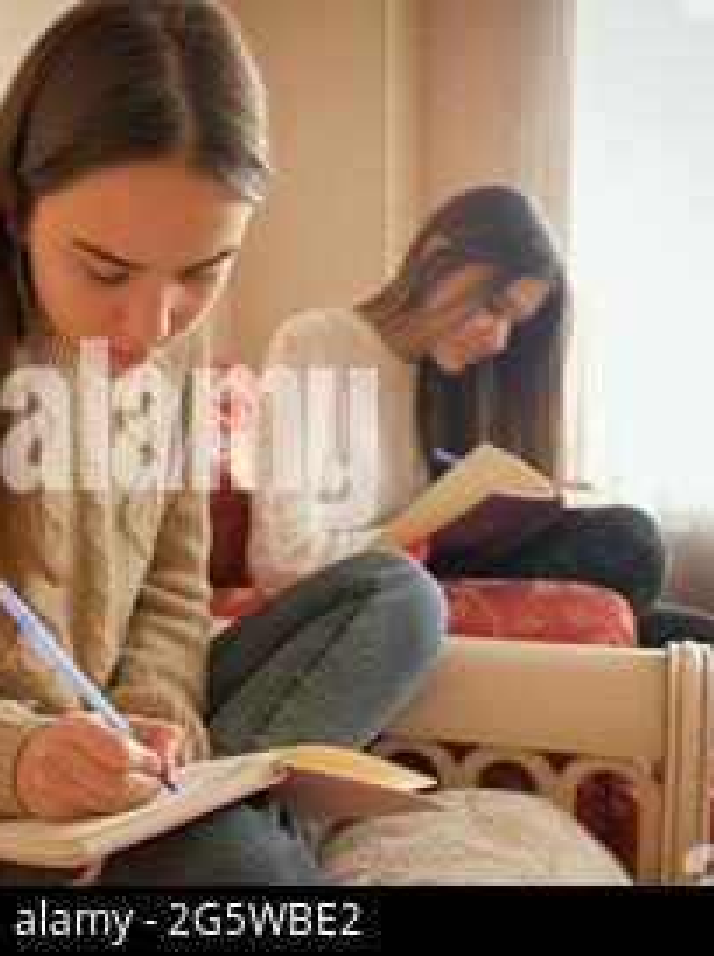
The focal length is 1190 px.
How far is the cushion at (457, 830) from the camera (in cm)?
80.1
